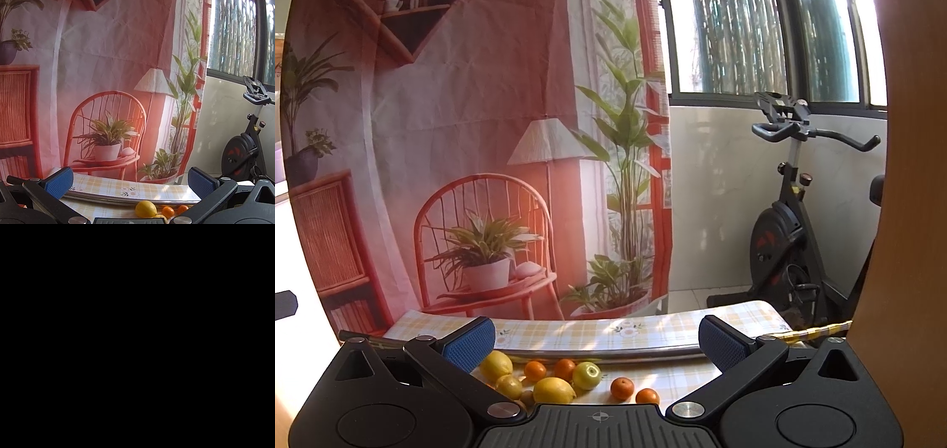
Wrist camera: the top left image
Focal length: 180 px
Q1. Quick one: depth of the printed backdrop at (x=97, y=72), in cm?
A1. 70.1 centimeters

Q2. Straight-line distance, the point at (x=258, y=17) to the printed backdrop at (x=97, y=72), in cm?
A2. 200.2 centimeters

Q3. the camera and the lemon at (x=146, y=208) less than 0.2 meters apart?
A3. No

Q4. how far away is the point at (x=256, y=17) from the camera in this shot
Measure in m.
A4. 1.520 meters

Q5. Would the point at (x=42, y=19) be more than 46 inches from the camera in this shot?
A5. No

